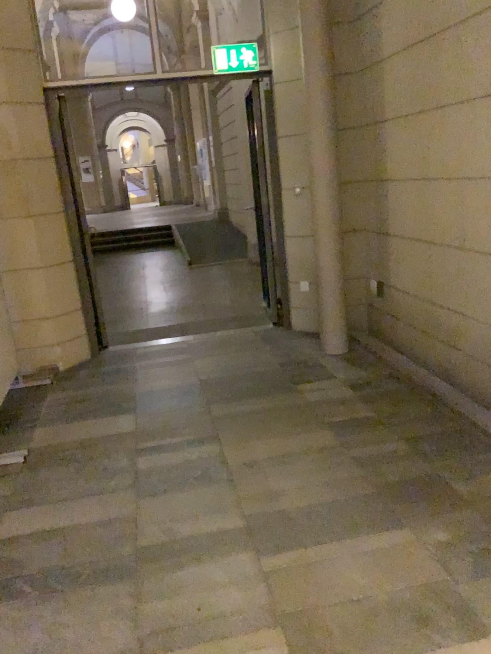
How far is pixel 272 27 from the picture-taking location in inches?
185

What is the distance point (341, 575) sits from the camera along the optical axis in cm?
207

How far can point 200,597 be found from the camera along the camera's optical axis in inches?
79.8

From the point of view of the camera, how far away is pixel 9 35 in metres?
4.18

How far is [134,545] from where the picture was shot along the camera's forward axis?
2.35 meters

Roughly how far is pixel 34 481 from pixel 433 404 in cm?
223

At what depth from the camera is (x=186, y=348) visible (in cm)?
488

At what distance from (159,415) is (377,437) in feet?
4.39

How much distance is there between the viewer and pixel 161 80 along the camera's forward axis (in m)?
4.73

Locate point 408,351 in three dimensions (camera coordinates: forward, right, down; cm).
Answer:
(428, 118, 18)

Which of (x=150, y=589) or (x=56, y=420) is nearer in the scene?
(x=150, y=589)

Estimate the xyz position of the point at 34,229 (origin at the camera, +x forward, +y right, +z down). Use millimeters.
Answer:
(4481, -1605, -740)

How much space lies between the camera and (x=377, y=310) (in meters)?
4.74

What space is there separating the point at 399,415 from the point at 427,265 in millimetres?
1087

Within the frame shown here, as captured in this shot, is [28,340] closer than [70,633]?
No

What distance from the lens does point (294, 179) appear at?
15.8 feet

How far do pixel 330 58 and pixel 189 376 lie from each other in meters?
2.76

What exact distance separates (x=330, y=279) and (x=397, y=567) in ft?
8.36

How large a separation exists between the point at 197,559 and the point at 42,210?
318 cm

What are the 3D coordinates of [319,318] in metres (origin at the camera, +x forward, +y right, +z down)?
(4.83, 0.61, -0.07)

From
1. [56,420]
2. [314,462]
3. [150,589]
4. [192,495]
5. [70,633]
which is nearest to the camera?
[70,633]

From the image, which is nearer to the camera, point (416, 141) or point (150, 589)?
point (150, 589)

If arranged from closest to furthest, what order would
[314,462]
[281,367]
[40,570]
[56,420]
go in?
1. [40,570]
2. [314,462]
3. [56,420]
4. [281,367]
